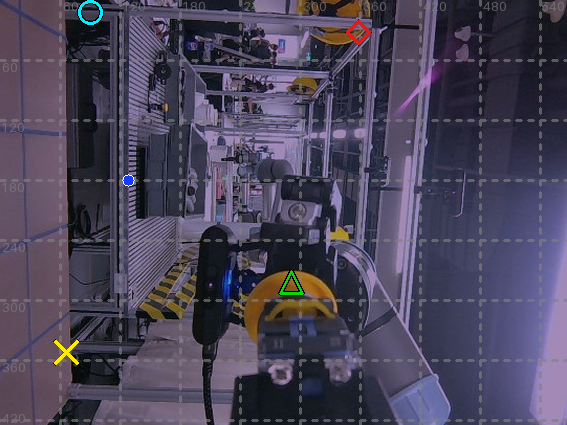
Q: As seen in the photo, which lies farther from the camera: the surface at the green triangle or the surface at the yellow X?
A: The surface at the yellow X.
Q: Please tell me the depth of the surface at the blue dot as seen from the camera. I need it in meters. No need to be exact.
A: 1.9 meters.
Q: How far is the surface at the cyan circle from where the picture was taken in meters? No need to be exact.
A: 1.8 meters.
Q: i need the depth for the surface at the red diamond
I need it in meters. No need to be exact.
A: 2.0 meters.
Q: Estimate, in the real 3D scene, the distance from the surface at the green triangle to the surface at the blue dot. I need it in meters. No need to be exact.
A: 1.8 meters.
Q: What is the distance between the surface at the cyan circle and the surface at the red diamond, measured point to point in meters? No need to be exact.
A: 1.0 meters.
